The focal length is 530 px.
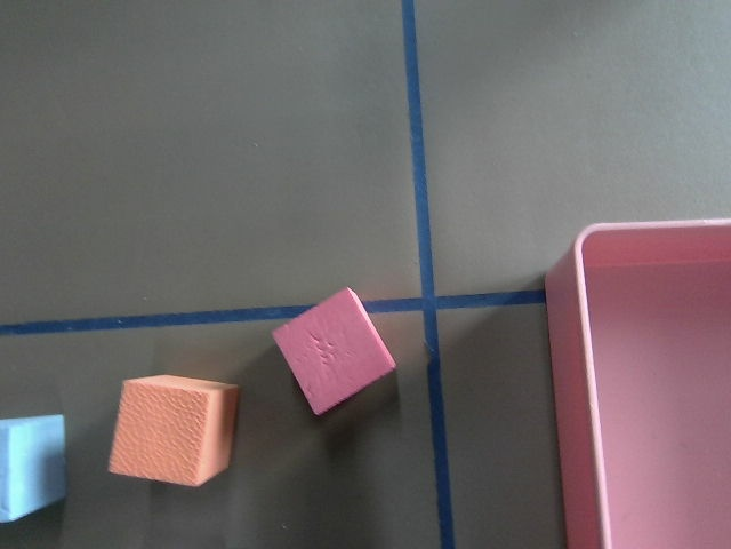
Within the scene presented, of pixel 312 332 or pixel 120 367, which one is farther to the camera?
pixel 120 367

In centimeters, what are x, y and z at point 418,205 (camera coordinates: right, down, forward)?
(4.2, -5.5, 42.9)

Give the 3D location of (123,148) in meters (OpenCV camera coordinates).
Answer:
(-0.212, -0.109, 0.460)

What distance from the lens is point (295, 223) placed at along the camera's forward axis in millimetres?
437

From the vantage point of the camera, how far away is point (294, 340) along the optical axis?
1.190 ft

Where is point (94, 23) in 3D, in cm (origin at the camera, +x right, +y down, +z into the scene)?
(-24.9, -22.8, 48.1)

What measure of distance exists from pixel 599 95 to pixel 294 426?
359 millimetres

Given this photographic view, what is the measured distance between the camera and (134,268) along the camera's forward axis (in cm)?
44.4

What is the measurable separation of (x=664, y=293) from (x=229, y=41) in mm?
414

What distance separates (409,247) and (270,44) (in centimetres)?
21.8

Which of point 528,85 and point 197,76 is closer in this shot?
point 528,85

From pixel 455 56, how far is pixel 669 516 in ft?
1.273

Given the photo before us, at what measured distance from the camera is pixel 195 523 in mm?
405

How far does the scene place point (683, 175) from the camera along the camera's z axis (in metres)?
0.413

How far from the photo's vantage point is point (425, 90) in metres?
0.442

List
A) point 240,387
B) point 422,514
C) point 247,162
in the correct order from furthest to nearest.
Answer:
point 247,162, point 240,387, point 422,514

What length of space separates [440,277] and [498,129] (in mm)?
131

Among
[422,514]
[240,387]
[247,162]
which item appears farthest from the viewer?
[247,162]

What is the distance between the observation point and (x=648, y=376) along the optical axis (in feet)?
1.271

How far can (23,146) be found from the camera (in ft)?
1.541

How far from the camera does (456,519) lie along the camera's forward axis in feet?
1.279

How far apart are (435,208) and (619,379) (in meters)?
0.188

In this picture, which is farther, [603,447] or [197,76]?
[197,76]
